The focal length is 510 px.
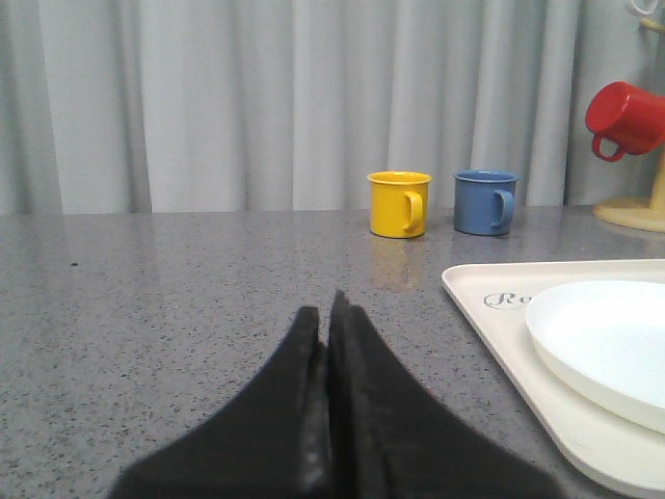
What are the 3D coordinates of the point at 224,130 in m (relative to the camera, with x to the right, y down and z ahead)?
(-0.155, -0.137, 0.730)

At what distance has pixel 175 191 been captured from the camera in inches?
29.38

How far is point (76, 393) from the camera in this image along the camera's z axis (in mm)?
308

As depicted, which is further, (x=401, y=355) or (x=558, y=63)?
(x=558, y=63)

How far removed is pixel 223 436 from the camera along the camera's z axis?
66 millimetres

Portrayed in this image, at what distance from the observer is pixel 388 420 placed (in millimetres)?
71

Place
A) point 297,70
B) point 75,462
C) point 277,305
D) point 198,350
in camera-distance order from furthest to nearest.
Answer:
point 297,70, point 277,305, point 198,350, point 75,462

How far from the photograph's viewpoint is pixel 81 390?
1.021 ft

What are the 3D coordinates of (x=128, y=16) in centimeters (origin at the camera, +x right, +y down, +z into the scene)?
(-27.7, -28.5, 69.6)

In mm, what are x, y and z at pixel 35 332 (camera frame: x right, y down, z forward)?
(-225, 80, 388)

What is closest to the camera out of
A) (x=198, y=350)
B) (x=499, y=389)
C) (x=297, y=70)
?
(x=499, y=389)

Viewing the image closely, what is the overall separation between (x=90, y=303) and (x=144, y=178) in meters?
0.350

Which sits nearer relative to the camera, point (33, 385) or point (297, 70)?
point (33, 385)

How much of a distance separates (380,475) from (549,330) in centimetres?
34.0

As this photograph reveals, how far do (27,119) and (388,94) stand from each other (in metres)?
0.514

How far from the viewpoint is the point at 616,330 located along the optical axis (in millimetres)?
375

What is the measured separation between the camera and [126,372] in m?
0.329

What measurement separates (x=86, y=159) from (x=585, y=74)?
0.735 meters

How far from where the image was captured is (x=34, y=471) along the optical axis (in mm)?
245

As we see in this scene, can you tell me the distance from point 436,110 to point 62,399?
0.612 metres

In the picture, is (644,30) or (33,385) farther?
(644,30)

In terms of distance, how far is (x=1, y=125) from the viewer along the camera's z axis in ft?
2.328

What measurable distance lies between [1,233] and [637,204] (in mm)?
861
